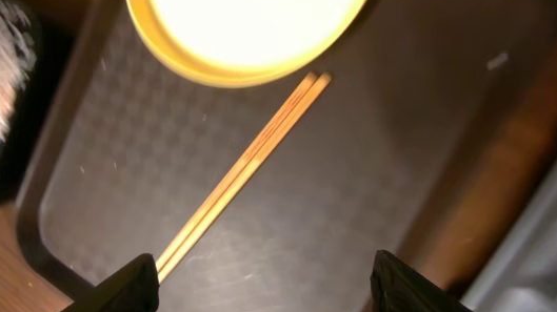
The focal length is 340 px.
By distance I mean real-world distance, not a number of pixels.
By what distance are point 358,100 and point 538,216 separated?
0.12 metres

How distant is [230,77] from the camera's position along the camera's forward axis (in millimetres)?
243

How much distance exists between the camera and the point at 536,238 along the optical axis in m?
0.20

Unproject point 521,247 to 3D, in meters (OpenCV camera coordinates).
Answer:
(0.141, 0.053, 0.205)

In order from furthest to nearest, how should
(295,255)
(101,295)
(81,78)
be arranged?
1. (81,78)
2. (295,255)
3. (101,295)

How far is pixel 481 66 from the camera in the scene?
217 mm

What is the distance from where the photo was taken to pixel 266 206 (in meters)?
0.25

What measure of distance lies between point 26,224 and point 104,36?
17.9cm

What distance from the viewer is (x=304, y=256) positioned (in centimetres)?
24.2

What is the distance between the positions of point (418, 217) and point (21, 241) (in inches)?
12.87

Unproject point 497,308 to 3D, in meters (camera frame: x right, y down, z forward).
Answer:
(0.127, 0.089, 0.204)

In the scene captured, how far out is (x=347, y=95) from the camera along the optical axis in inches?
9.20

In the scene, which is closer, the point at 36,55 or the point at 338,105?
the point at 338,105

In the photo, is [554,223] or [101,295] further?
[554,223]

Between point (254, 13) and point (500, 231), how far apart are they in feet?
0.71

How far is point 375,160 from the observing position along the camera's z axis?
231mm

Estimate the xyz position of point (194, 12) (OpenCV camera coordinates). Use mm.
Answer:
(-63, -108, 252)

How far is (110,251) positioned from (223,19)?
8.15 inches

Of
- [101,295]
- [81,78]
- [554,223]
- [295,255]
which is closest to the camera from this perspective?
[101,295]

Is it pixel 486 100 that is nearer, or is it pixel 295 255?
pixel 486 100

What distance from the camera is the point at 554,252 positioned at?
0.20 m

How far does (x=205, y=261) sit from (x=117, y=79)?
16.2cm

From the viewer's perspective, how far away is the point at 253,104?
0.25 m
